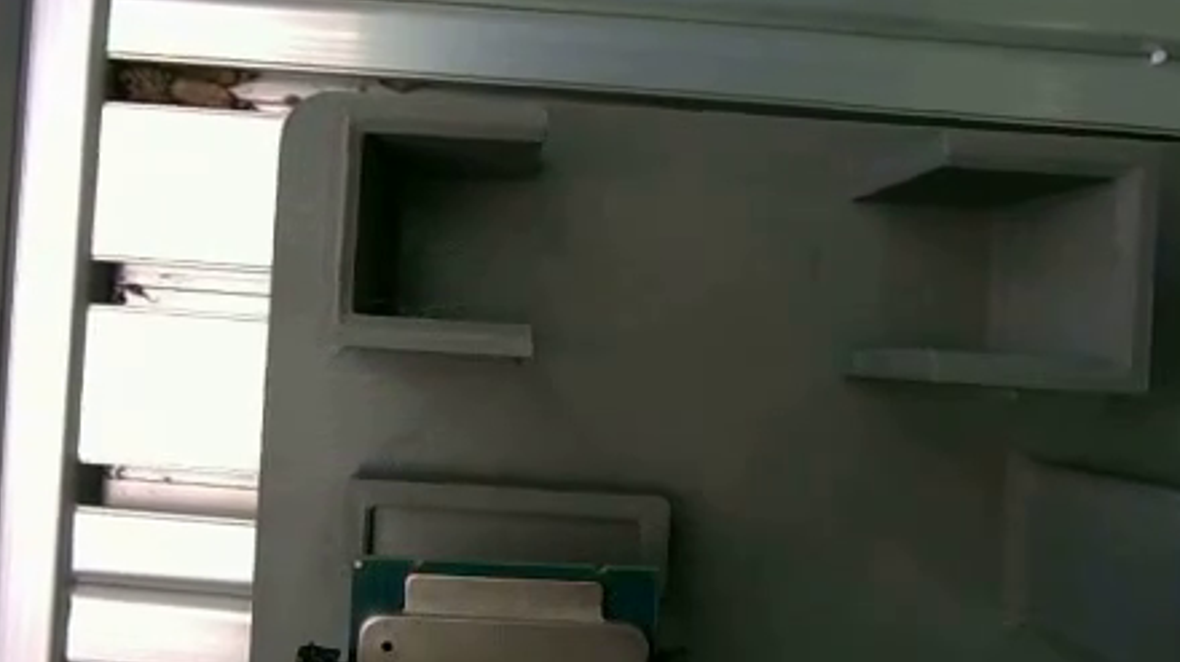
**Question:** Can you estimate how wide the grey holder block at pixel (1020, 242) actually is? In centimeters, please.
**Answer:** 5 cm.

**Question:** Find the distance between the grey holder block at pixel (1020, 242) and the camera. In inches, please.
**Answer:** 7 in.

